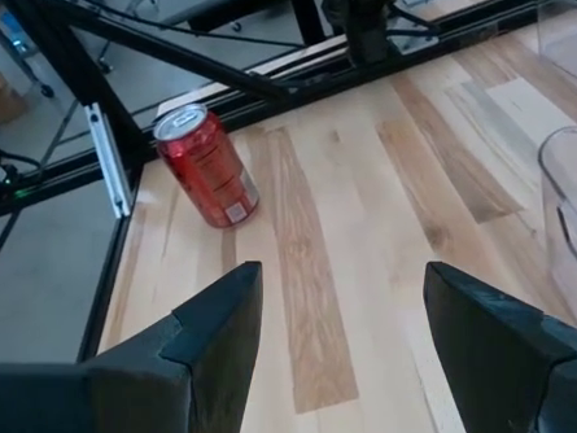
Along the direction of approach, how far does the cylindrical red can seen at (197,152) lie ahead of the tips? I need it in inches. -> To be level with the cylindrical red can seen at (197,152), the gripper must still advance 11.1 in.
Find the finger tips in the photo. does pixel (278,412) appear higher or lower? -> In the photo, pixel (278,412) appears lower than the finger tips.
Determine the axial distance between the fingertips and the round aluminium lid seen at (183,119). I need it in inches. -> Only counting the approach direction, the round aluminium lid seen at (183,119) is forward of the fingertip plane by 11.8 in.
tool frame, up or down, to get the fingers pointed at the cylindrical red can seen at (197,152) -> To aim directly at the cylindrical red can seen at (197,152), the end effector must shift, in its own frame, down.
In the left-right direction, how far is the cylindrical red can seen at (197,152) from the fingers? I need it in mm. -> Measured left/right from the fingertips, the cylindrical red can seen at (197,152) sits 107 mm to the left.
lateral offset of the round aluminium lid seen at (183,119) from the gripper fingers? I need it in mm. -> The left/right gap between the gripper fingers and the round aluminium lid seen at (183,119) measures 123 mm to the left.
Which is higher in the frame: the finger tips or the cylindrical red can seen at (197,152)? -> In the frame, the cylindrical red can seen at (197,152) appears higher than the finger tips.
